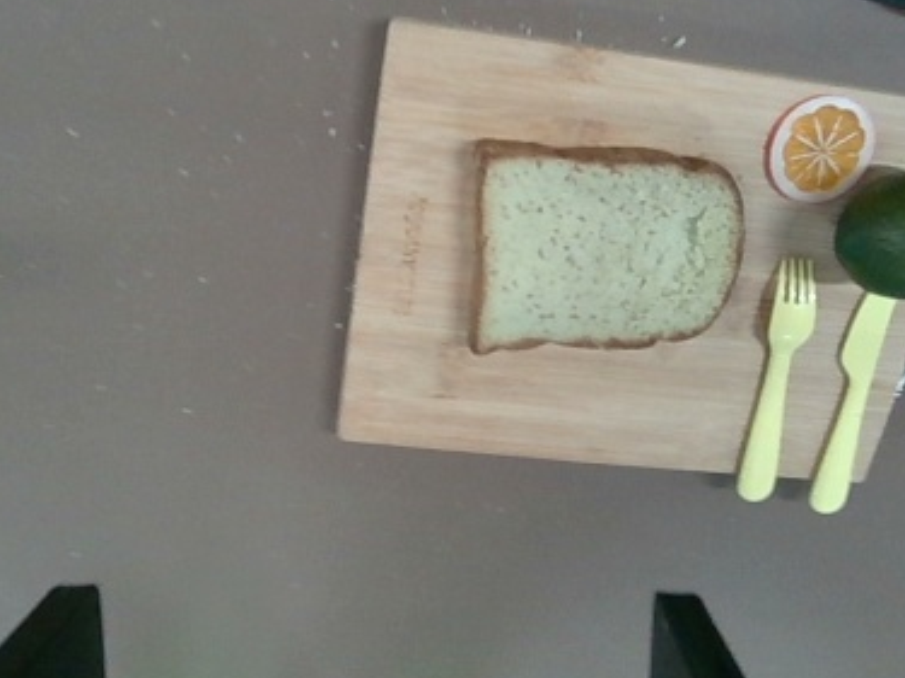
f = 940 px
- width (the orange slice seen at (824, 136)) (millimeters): 56
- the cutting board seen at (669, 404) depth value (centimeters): 54.7
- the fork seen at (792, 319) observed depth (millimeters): 519
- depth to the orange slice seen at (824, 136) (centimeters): 48.6
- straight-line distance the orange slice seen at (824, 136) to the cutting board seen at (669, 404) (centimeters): 17.3
